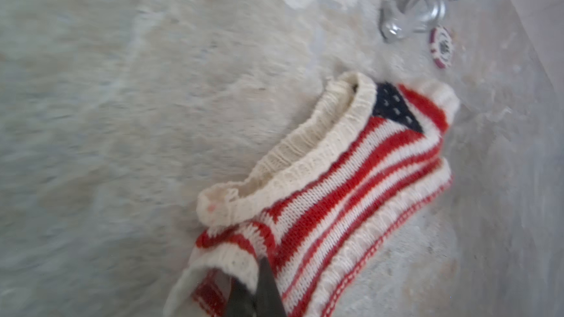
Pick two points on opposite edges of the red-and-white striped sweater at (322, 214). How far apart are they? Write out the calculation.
Actual size: about 8.2 cm
Edges: (260, 160), (371, 257)
Apparent size = sqrt((371 - 260)^2 + (257 - 160)^2) = 147 px
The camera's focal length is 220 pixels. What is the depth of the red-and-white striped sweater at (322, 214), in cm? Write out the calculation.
Depth = focal length * actual size / apparent size = 220 * 8.2 / 147 = 12.3 cm
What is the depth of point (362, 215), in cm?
12.6
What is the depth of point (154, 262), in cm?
9.5
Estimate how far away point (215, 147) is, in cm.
11.0
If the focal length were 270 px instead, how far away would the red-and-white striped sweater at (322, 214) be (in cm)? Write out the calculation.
Depth = focal length * actual size / apparent size = 270 * 8.2 / 147 = 15.1 cm
